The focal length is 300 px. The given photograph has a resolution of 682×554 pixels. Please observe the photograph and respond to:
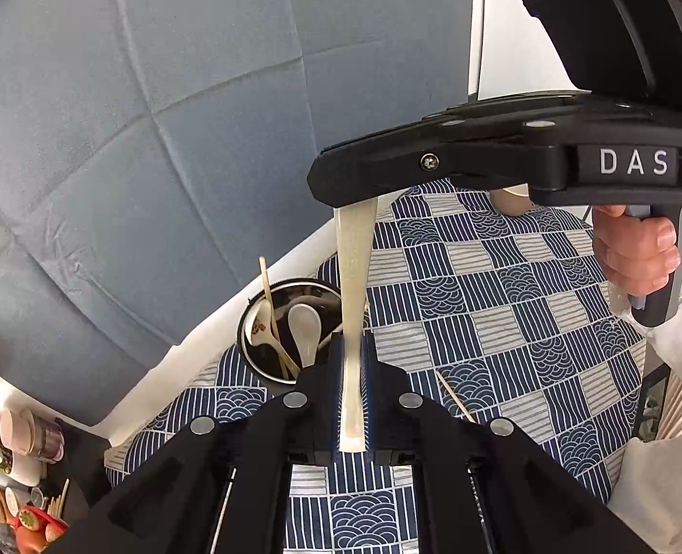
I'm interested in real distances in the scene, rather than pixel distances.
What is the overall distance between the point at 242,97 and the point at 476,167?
1.058 ft

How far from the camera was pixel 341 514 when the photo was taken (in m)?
0.257

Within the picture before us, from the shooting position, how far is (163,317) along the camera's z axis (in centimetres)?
36.3

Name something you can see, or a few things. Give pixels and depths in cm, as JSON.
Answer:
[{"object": "blue patterned cloth", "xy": [495, 302], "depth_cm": 41.7}, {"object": "loose chopstick", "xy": [454, 397], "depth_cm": 33.3}, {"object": "long cream utensil handle", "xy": [354, 273], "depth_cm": 12.0}, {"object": "black metal cup", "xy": [289, 329], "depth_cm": 29.9}, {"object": "blue fabric panel", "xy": [157, 99], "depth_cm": 21.5}]

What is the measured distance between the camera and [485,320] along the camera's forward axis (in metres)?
0.400

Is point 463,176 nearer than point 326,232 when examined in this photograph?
Yes

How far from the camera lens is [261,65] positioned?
10.88 inches

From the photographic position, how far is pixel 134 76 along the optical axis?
0.182 meters

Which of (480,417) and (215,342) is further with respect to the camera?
(215,342)

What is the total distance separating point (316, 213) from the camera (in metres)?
0.504

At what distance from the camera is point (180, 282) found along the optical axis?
0.359 meters

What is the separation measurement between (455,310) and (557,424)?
0.766 feet

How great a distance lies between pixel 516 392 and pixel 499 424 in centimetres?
34.0

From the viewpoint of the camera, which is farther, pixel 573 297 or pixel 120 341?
pixel 573 297

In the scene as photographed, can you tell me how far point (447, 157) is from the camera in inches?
2.76

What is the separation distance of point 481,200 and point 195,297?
1.874 feet

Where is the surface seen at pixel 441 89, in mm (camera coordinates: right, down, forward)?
(238, -446, 578)

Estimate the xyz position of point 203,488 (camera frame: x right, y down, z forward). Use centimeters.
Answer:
(-3.2, 4.9, 5.0)
